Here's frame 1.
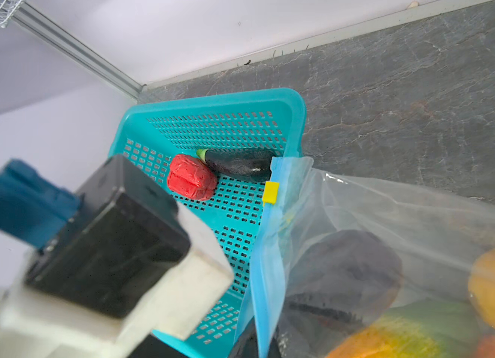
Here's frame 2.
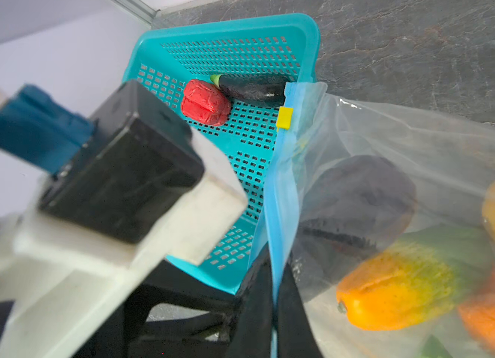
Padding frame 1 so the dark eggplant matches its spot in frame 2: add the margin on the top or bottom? bottom
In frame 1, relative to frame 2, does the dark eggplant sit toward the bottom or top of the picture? bottom
